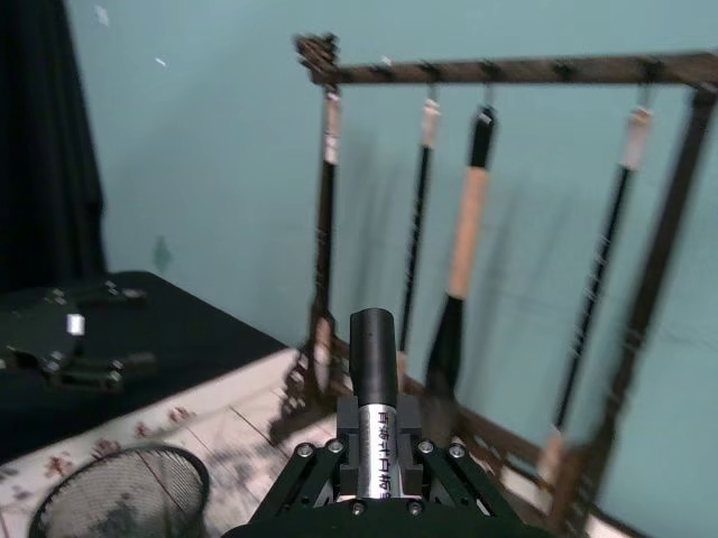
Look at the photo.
Could you estimate how far the marker at (373, 349) is from the camera in mm?

Roughly 169 mm.

Camera-wise, the spot at (260, 390) or the spot at (509, 113), which is closer?

The spot at (509, 113).

What's the z-distance of the spot at (80, 179) from the camera in mm?

Roughly 923 mm.

i need the depth for the spot at (460, 198)
Measure in mm.

Roughly 421 mm.

How much distance separates the camera from the spot at (18, 483) in mm?

Roughly 367 mm.

please estimate depth for the spot at (495, 444)
Measure in mm.

Roughly 313 mm.

i need the depth for the spot at (521, 478)
Measure in mm.

Roughly 350 mm.

Compute the norm of the vector from the spot at (80, 179) to the marker at (373, 349). Measure in mm.

Roughly 981 mm.

